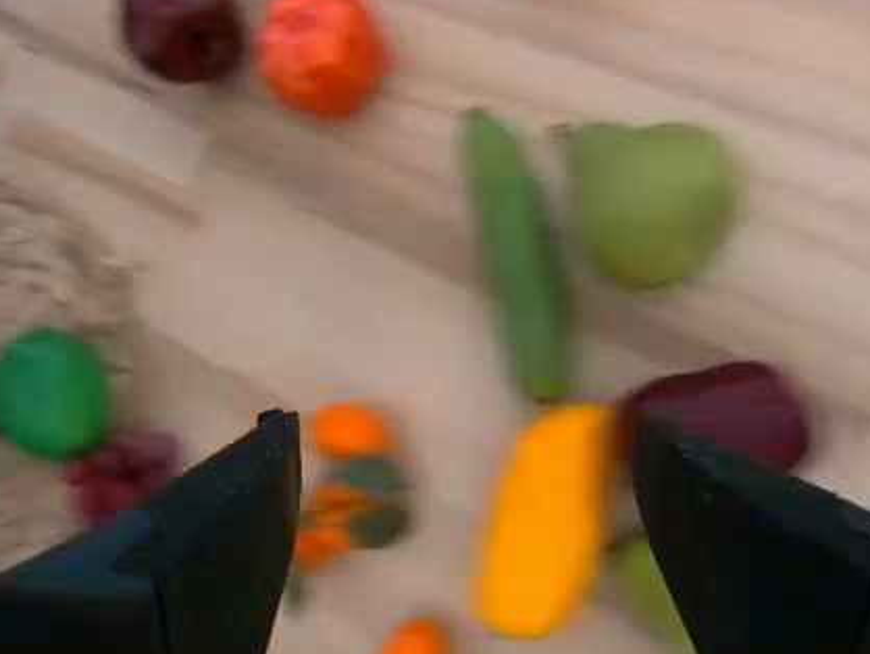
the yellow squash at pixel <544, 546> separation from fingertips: 224 millimeters.
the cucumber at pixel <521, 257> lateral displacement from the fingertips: Right: 46 millimeters.
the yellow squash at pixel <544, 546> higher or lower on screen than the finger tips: Lower.
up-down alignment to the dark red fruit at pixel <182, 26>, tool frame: Up: 81 millimeters.
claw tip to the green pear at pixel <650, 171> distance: 227 millimeters.
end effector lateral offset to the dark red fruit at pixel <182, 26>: Left: 145 millimeters.
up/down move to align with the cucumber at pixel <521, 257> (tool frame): Down: 34 millimeters.
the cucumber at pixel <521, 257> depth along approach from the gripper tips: 241 millimeters.
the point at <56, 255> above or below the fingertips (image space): Above.
